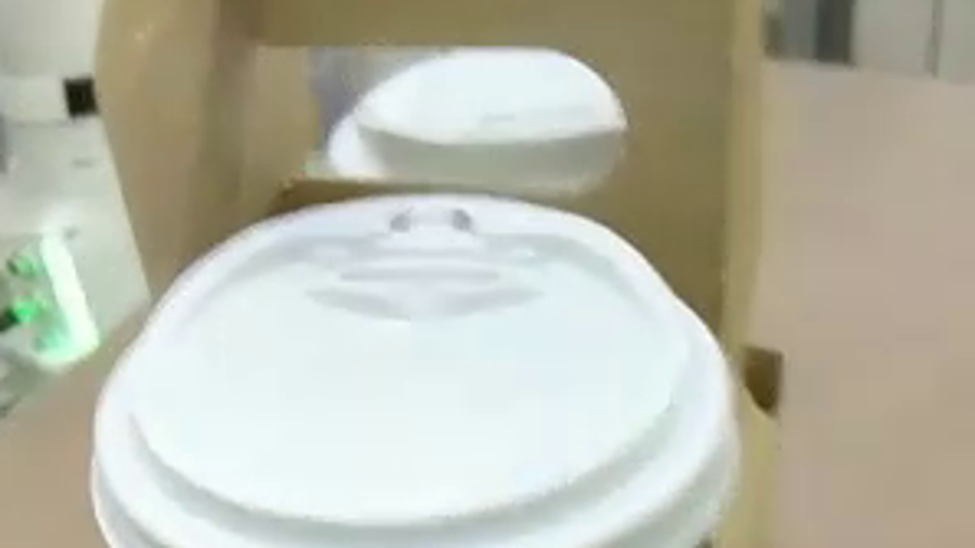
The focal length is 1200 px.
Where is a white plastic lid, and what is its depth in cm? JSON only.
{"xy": [415, 428], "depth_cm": 14.5}
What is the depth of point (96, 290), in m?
0.731
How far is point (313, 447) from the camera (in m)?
0.143
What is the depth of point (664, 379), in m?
0.151
